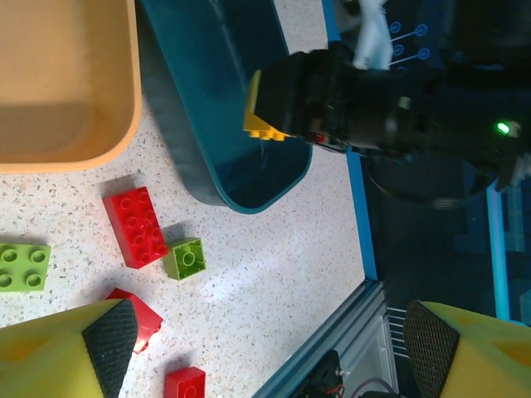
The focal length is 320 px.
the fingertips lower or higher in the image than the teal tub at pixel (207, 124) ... lower
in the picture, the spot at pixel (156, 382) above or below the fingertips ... below
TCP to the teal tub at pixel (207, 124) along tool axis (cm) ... 27.5
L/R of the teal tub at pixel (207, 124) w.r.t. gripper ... left
